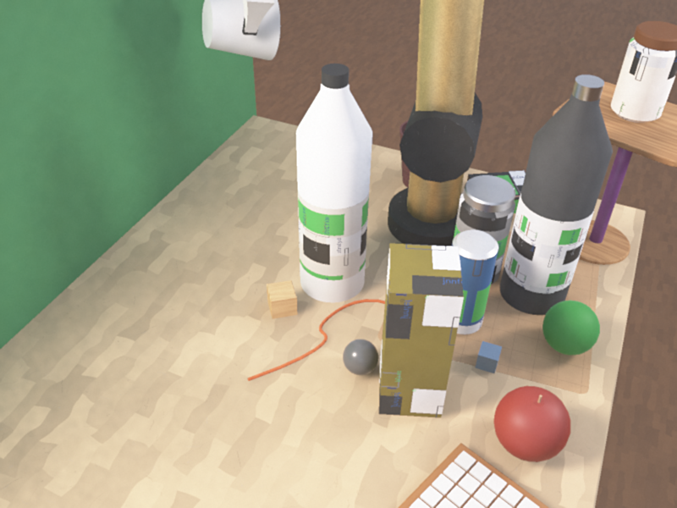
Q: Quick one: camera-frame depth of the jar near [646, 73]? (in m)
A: Around 0.832 meters
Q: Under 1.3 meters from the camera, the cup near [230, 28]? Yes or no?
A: Yes
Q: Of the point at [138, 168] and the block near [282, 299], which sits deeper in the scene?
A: The point at [138, 168]
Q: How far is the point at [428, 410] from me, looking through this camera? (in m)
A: Around 0.775 meters
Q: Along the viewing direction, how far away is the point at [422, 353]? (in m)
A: Around 0.715 meters
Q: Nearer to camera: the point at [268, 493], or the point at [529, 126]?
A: The point at [268, 493]
